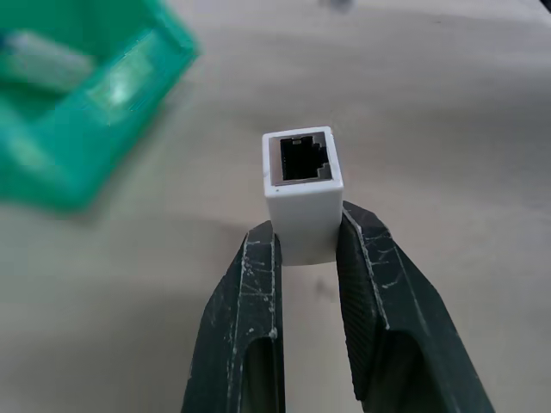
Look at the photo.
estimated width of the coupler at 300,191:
0.7 inches
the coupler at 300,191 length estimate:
1.5 inches
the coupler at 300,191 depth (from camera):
3.1 inches
